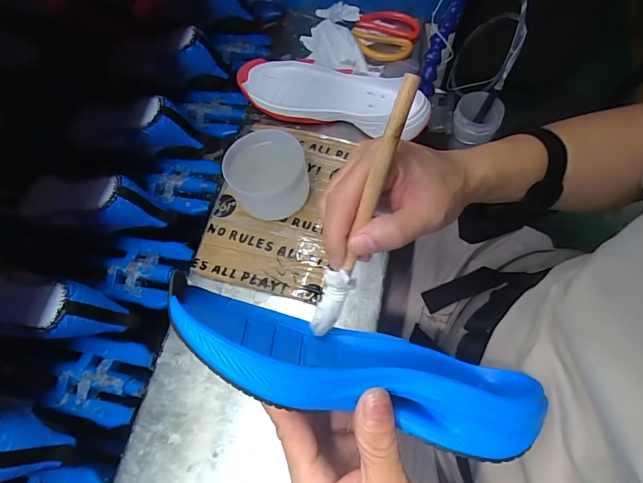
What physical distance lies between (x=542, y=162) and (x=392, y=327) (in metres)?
0.325

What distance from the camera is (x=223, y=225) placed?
0.486 m

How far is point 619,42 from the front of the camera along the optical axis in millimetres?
1117

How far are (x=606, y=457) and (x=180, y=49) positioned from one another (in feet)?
2.222

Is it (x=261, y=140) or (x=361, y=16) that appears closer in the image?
(x=261, y=140)

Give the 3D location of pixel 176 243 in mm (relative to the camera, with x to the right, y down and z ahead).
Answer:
(-205, 3, 533)

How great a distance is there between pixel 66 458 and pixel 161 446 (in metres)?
0.106

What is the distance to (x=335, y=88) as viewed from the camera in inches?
21.99

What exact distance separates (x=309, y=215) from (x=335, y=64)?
282mm

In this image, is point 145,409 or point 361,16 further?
point 361,16

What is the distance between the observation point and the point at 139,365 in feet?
1.527

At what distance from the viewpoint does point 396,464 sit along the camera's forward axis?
21.0 centimetres

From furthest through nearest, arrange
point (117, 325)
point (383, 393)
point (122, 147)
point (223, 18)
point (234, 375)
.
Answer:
1. point (223, 18)
2. point (122, 147)
3. point (117, 325)
4. point (383, 393)
5. point (234, 375)

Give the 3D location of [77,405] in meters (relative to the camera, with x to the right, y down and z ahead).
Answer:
(-0.293, 0.197, 0.453)

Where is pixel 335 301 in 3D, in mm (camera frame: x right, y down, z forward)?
(10, 42, 266)

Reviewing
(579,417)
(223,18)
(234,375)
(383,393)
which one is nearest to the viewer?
(234,375)

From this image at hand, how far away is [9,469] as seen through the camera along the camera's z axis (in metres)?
0.364

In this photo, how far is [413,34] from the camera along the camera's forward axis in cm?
61.0

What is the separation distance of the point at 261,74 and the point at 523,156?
41.6 cm

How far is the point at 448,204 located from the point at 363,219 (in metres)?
0.059

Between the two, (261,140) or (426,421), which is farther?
(261,140)

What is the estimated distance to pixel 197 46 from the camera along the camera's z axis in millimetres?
585

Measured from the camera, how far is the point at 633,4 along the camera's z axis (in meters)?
1.019
